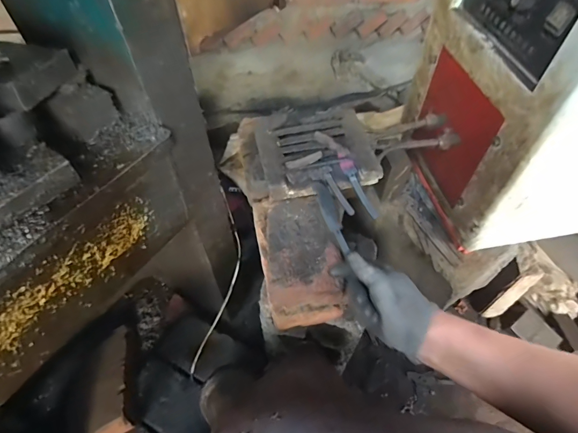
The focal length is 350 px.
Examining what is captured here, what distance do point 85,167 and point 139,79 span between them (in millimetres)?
113

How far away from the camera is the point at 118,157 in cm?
41.0

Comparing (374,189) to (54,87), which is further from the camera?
(374,189)

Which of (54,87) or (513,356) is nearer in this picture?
(513,356)

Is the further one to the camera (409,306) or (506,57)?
(506,57)

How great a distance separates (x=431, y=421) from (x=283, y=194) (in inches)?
14.16

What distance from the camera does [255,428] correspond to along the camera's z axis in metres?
0.379

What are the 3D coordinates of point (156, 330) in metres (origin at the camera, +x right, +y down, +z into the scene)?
(-0.350, 0.304, 0.959)

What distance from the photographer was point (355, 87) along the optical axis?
1.327 metres

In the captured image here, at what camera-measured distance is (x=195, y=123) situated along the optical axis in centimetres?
49.7

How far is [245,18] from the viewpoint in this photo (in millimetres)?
504

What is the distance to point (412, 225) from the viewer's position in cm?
68.8

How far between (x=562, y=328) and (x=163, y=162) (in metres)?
1.018

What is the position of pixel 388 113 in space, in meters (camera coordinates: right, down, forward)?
(0.393, -0.407, 1.366)

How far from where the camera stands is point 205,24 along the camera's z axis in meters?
0.437

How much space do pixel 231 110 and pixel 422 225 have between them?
32.96 inches

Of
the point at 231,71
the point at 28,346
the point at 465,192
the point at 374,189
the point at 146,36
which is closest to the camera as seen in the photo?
the point at 146,36

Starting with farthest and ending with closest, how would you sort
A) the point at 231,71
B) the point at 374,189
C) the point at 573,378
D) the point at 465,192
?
the point at 231,71, the point at 374,189, the point at 465,192, the point at 573,378

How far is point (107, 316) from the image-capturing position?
0.964 meters

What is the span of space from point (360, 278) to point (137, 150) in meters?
0.304

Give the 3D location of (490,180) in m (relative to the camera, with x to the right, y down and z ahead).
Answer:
(0.297, -0.053, 0.502)

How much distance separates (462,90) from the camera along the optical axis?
59.2 cm

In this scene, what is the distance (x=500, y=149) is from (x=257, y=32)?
1052mm
